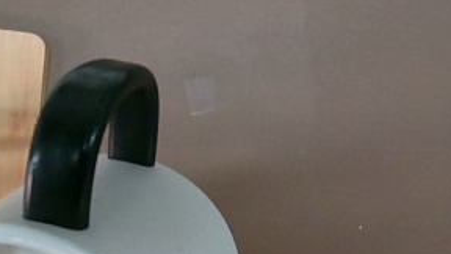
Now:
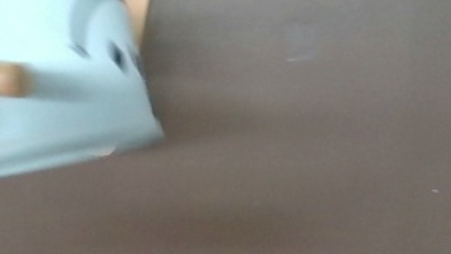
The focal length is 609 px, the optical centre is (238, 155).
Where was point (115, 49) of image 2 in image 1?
moved
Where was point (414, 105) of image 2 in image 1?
[325, 144]
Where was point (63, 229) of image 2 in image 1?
out of view
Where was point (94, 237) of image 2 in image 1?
out of view
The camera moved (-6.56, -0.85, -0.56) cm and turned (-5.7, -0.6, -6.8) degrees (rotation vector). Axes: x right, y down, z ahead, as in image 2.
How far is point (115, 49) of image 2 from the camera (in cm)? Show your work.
Same point in image 1: it moved, so can't triangulate
Depth ≈ 22.7 cm
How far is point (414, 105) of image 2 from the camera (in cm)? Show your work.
Same point in image 1: (325, 144)
Lens distortion: small
Without the rotation = (325, 144) rotated by (5.7, 0.6, 6.8) degrees = (336, 94)
Disparity in x = 336 − 414 = -78 px
Pixels from centre = 336 − 238 = 98 px
Depth = (focal length × move right − pixels from centre × move ahead) ÷ disparity = (609 × (-6.56) − 98 × (-0.56)) ÷ (-78) = (-3995.04 − (-54.88)) ÷ (-78) = -3940.16 ÷ (-78) = 50.5 cm
